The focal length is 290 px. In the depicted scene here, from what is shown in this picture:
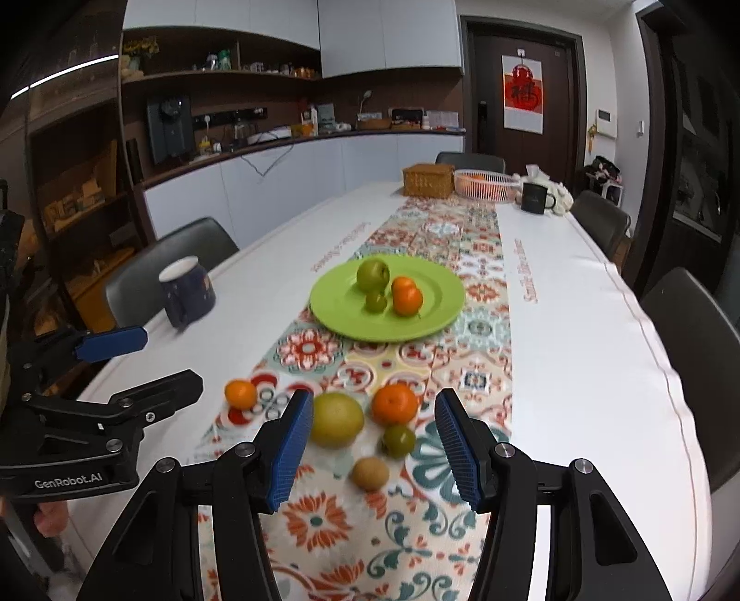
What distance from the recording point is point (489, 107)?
168.2cm

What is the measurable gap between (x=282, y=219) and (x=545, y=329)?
56.75 inches

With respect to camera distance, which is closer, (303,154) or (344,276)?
(344,276)

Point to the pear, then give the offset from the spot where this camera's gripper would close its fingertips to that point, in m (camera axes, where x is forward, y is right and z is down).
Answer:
(336, 419), offset (0.085, -0.031, 0.043)

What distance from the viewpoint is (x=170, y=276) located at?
0.39 metres

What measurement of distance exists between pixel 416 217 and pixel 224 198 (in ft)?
2.85

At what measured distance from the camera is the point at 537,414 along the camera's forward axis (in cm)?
24.3

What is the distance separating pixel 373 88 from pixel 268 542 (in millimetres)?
2539

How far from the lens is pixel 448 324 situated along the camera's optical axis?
36.4 centimetres

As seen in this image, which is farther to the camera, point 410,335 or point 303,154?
point 303,154

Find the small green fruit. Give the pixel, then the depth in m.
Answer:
(398, 440), 0.216 m

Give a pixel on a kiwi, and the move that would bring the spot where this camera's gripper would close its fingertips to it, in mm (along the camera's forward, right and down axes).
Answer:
[370,473], offset (66, -4, 81)

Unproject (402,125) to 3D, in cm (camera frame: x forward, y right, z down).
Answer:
(172.9, 20.2, -140.4)

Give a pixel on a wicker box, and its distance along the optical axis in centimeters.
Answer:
(427,180), 86.9 centimeters

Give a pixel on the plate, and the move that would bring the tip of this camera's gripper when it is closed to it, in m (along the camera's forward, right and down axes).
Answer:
(343,320), offset (0.234, -0.041, -0.034)

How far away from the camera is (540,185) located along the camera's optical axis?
0.74 metres

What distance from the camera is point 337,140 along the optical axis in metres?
1.76

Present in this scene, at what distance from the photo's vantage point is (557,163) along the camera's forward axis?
5.719 feet

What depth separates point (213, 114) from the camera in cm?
114.7

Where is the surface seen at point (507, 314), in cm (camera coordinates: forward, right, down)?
(37.4, 18.8, -0.5)

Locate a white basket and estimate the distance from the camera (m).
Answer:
[486,186], 0.838 m

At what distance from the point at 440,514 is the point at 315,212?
2.791 ft
